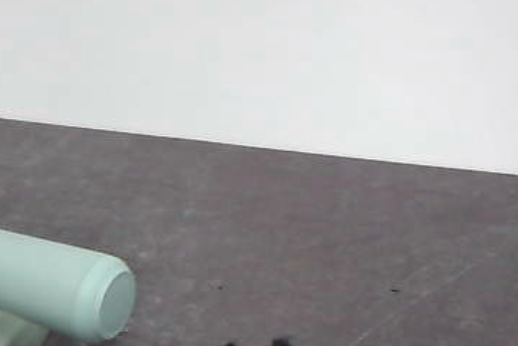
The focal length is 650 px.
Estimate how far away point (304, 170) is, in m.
0.695
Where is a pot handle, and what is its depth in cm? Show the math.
Pixel: (75, 290)
Edge pixels: (7, 310), (32, 236)
Size in pixels = √((32 − 7)² + (310 − 236)²) = 78 px
Physical size ≈ 2.7 cm
Depth = focal length × physical size / size in pixels = 650 × 2.7 / 78 = 22.5 cm
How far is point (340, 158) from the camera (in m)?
0.743
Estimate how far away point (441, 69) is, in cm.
70.4
